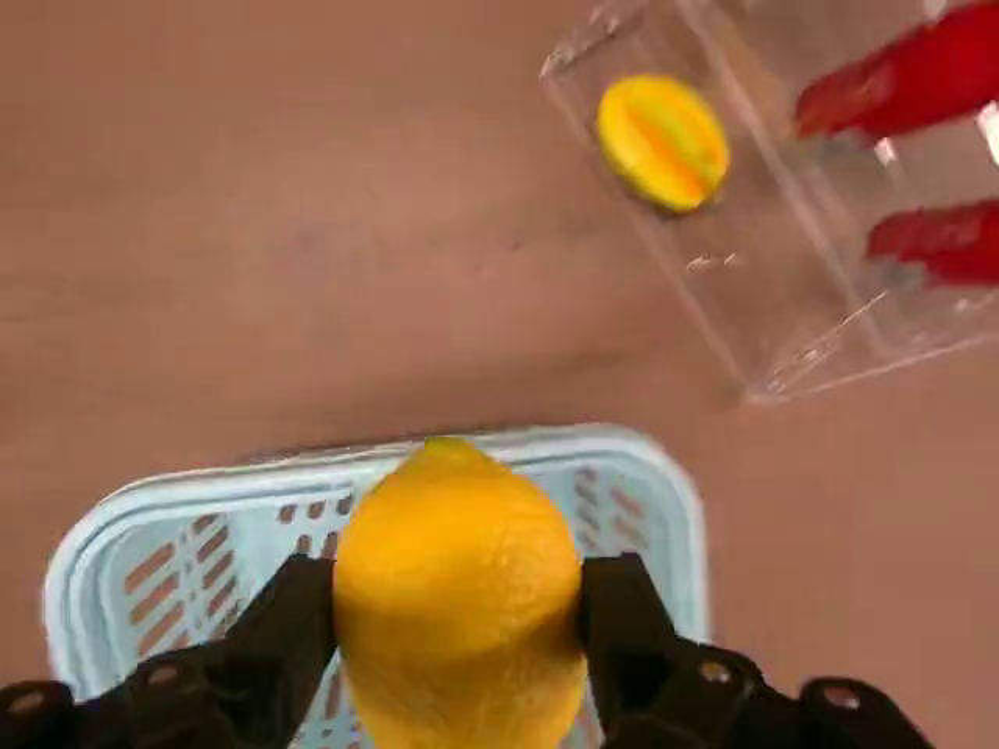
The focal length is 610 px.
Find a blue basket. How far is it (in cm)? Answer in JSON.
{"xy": [153, 573], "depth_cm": 34.4}
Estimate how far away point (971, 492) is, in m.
0.543
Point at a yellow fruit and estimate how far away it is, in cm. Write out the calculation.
Position in the image: (456, 578)
Edge pixels: (334, 593), (576, 593)
Size in the image = 576 - 334 = 242 px
Actual size ≈ 5.1 cm
Distance from the camera = focal length × actual size / size in the image = 610 × 5.1 / 242 = 12.9 cm
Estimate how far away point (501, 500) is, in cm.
13.0
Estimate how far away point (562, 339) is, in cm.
47.5
